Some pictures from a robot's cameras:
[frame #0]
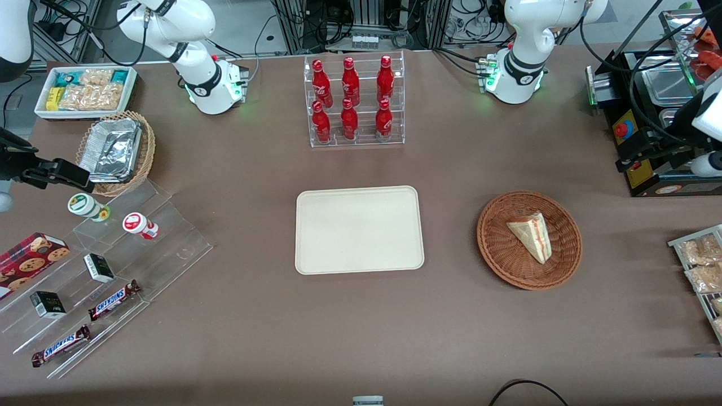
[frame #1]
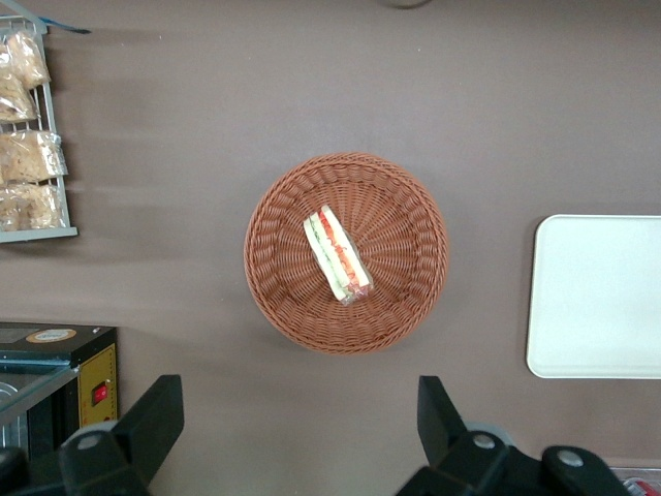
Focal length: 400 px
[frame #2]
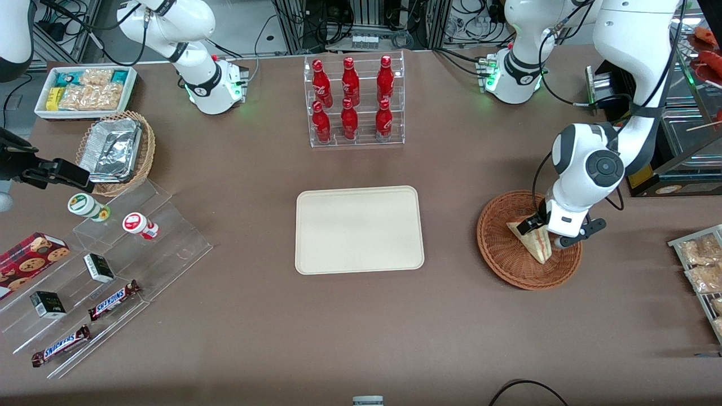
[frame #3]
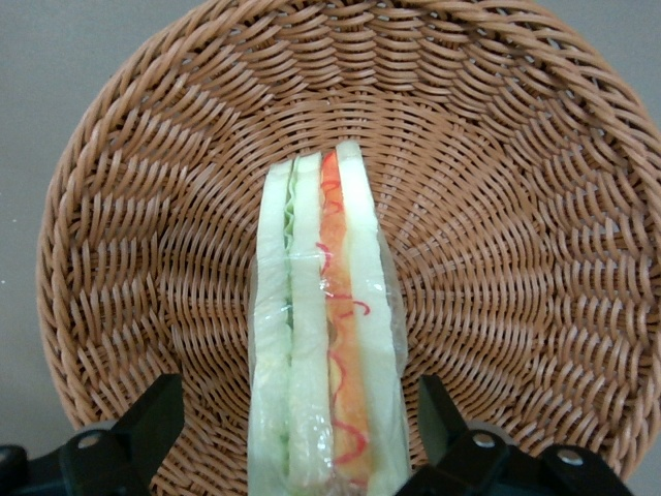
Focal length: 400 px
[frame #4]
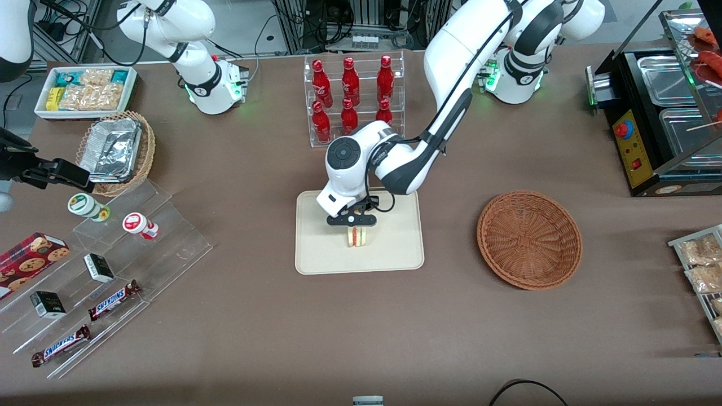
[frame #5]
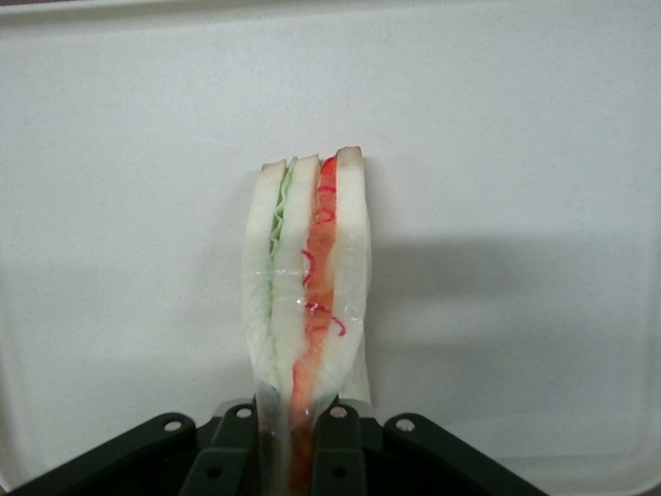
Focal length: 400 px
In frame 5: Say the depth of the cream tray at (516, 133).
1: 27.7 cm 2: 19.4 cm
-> 2
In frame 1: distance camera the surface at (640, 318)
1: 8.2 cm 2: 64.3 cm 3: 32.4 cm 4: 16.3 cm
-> 2
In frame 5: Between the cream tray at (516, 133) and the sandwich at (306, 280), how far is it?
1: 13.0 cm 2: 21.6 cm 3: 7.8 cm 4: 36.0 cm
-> 1
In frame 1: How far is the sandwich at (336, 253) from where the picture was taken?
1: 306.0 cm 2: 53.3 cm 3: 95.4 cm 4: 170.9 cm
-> 2
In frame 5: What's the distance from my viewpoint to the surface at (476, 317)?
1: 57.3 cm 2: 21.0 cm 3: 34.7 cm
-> 2
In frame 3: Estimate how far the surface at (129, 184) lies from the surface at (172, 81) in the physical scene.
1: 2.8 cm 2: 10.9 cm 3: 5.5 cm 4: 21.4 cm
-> 3
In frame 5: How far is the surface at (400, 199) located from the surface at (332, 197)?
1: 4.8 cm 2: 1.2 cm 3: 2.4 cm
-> 1
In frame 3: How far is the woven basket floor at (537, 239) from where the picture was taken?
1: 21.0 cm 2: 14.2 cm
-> 1
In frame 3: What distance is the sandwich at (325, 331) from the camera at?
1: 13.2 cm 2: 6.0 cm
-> 1
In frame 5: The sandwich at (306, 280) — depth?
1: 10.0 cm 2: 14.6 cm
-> 2
